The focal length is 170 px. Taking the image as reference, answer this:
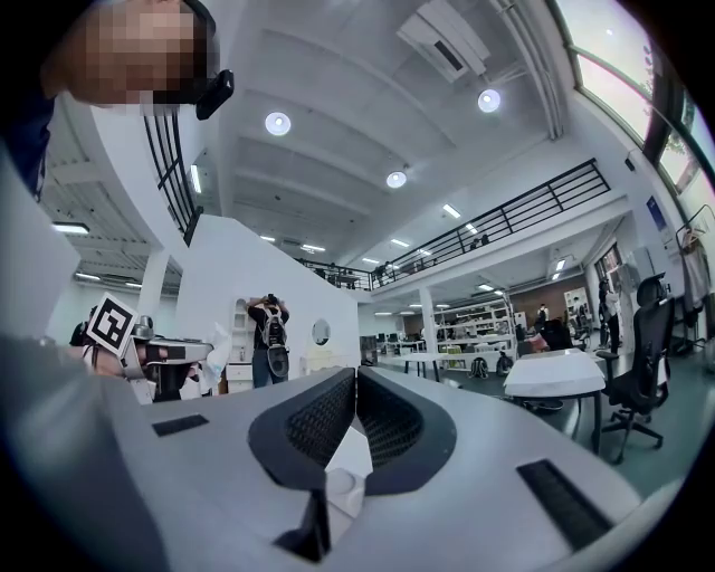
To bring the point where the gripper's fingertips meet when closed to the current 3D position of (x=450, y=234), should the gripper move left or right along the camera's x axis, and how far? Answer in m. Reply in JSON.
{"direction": "right", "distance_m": 2.700}

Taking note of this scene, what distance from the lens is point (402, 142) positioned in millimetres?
3963

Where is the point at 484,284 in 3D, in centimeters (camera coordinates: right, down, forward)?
(443.1, -1.0, 505.4)

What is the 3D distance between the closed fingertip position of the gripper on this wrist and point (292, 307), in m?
3.713

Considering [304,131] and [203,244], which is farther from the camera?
[304,131]

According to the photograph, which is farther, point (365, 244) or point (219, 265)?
point (365, 244)

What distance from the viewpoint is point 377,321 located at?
26.718 ft

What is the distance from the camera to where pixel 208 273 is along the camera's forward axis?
8.695 ft

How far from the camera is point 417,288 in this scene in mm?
4976

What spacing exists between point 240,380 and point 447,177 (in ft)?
23.235

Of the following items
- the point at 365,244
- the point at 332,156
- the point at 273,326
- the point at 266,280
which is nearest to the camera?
the point at 273,326

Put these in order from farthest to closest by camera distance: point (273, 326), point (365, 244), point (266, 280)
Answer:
point (365, 244) > point (266, 280) > point (273, 326)

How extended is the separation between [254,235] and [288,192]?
10.372ft

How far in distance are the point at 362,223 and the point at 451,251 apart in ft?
15.142

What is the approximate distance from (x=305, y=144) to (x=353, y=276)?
5.045 metres

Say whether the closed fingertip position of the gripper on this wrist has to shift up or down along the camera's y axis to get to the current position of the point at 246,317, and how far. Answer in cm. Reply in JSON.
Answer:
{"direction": "down", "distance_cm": 57.6}

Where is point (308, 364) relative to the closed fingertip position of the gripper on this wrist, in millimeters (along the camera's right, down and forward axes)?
(-943, 1524, 2947)

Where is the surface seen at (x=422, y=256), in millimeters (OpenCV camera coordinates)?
(2179, -940, 5332)

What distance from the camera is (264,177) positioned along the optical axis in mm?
4844

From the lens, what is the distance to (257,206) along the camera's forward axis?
5965mm

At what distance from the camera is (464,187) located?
13.423ft

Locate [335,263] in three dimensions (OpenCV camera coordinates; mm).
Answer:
(-1280, -1279, 9855)

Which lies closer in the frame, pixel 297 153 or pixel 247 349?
pixel 247 349

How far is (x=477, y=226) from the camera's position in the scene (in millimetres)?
3768

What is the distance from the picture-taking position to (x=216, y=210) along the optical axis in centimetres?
423.0

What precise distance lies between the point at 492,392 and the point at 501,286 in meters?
5.297

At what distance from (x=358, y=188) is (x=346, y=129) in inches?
87.00
